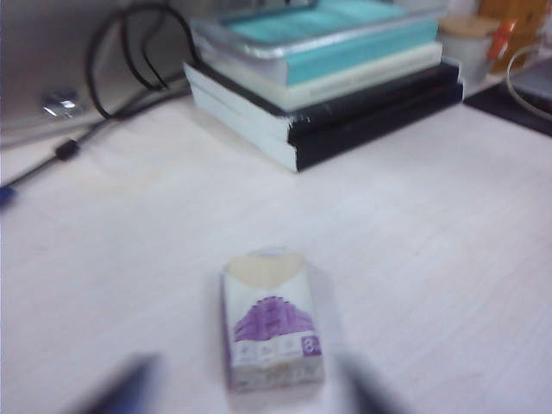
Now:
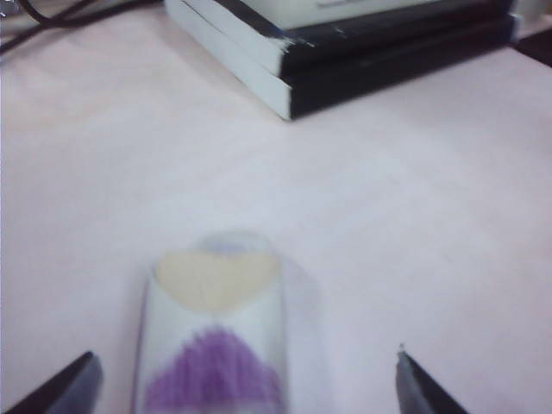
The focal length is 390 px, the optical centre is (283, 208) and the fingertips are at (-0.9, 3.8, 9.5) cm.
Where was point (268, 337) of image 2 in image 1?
[302, 297]
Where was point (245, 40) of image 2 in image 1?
[260, 119]
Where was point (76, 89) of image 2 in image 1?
[139, 163]
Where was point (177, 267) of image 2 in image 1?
[240, 265]
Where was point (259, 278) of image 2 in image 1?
[292, 266]
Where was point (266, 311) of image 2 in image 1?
[299, 283]
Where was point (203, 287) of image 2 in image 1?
[259, 274]
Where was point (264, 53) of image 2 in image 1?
[275, 127]
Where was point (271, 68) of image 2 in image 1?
[281, 138]
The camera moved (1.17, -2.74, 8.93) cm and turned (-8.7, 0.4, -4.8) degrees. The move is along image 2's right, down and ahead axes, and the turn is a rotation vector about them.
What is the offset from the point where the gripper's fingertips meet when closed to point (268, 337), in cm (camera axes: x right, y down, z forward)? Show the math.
In image 1: (302, 297)
Lens distortion: small
Without the rotation = (302, 297) rotated by (8.7, -0.4, 4.8) degrees = (294, 238)
Disparity in y = 238 - 337 = -99 px
Pixels from centre = 238 - 208 = 30 px
Depth = (focal length * move down - pixels from centre * move ahead) / disparity = (390 * (-2.74) - 30 * 8.93) / (-99) = (-1068.6 - 267.9) / (-99) = -1336.5 / (-99) = 13.5 cm
Right of the camera = (x - centre x) * depth / focal length = (268 - 283) * 13.5 / 390 = -0.5 cm
Down from the camera = (y - centre y) * depth / focal length = (337 - 208) * 13.5 / 390 = 4.5 cm
Offset = (right, down, depth) - fingertips = (-0.5, 4.5, 13.5) - (-0.9, 3.8, 9.5) = (0.4, 0.7, 4.0) cm
Is that point where the fingertips would close? no
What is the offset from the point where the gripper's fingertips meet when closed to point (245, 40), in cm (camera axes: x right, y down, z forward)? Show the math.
In image 1: (260, 119)
Lens distortion: small
Without the rotation = (260, 119) rotated by (8.7, -0.4, 4.8) degrees = (267, 52)
Disparity in x = 267 - 245 = 22 px
Pixels from centre = 267 - 283 = -16 px
Depth = (focal length * move right - pixels from centre * move ahead) / disparity = (390 * 1.17 - (-16) * 8.93) / 22 = (456.3 - (-142.88)) / 22 = 599.18 / 22 = 27.2 cm
Right of the camera = (x - centre x) * depth / focal length = (245 - 283) * 27.2 / 390 = -2.7 cm
Down from the camera = (y - centre y) * depth / focal length = (40 - 208) * 27.2 / 390 = -11.7 cm
Offset = (right, down, depth) - fingertips = (-2.7, -11.7, 27.2) - (-0.9, 3.8, 9.5) = (-1.8, -15.5, 17.7) cm
Is that point where the fingertips would close? no
